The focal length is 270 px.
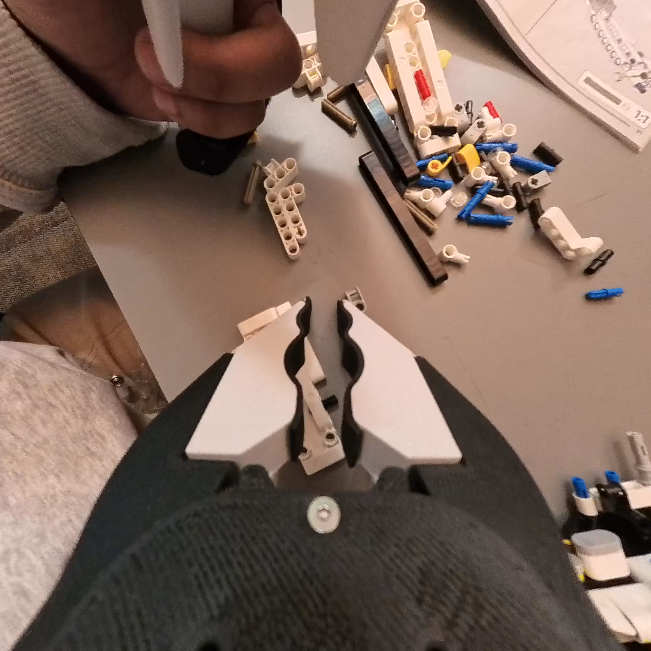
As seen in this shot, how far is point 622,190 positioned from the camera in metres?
0.159

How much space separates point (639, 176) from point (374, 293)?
0.171 metres

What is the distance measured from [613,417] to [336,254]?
17.6 cm

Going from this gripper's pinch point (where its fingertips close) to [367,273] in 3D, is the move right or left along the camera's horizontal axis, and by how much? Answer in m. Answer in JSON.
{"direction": "right", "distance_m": 0.024}

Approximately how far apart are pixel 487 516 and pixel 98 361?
288 millimetres

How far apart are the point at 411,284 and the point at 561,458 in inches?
4.86

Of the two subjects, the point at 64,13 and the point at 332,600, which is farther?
the point at 64,13

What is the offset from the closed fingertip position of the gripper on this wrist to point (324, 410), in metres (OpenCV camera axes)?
(-0.001, 0.060, -0.007)

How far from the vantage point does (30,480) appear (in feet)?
0.481

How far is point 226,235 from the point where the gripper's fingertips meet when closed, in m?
0.071

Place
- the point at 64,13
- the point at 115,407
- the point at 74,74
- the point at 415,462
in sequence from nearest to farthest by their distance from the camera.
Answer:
the point at 415,462
the point at 64,13
the point at 74,74
the point at 115,407

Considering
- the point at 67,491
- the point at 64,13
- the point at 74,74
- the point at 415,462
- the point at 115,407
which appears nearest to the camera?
the point at 415,462

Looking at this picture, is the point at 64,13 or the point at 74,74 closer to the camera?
the point at 64,13

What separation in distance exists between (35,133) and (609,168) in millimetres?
303

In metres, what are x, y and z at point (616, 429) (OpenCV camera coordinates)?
(0.157, 0.056, 0.148)

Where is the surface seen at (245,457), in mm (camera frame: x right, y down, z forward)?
(-19, 31, 63)

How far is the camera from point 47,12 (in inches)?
3.61

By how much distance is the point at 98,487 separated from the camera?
0.523 feet

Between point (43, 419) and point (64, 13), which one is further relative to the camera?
point (43, 419)

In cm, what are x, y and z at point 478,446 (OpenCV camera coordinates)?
(3.7, 2.9, 6.6)

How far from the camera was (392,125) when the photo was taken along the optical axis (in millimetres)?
152

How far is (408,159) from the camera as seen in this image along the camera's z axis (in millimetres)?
150

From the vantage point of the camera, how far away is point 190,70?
0.319 feet

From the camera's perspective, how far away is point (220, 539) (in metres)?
0.047

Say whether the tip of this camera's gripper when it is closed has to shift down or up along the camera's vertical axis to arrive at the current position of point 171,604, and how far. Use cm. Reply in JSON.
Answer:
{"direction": "down", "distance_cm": 5.5}

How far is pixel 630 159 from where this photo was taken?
0.161 metres

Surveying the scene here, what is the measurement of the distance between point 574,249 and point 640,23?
0.154 metres
